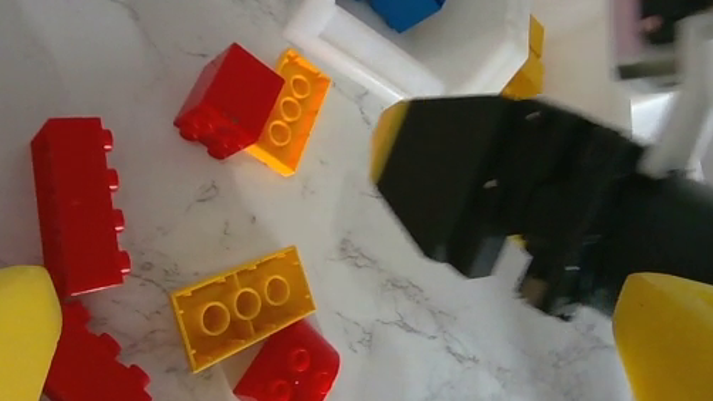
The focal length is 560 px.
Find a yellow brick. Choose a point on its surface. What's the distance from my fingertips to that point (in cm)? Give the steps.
Where the fingertips would meet: pixel (336, 299), depth ≈ 9.5 cm
Yellow brick: pixel (229, 312), depth ≈ 23.4 cm
Forward = object depth - fingertip depth = 23.4 - 9.5 = 13.9 cm
Right of the fingertips ≈ -4.4 cm
Down from the fingertips ≈ 4.9 cm
Straight-line distance = sqrt(forward^2 + right^2 + down^2) = sqrt(13.9^2 + (-4.4)^2 + 4.9^2) = 15.4 cm
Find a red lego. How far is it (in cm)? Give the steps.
Pixel: (223, 114)
Opposite edges: (204, 144), (258, 60)
Span in the image = sqrt((258 - 204)^2 + (144 - 60)^2) = 100 px
Real span ≈ 4.7 cm
Depth = focal length * real span / span in the image = 560 * 4.7 / 100 = 26.3 cm
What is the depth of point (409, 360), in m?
0.311
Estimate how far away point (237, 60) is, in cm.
25.9
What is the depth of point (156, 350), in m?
0.230
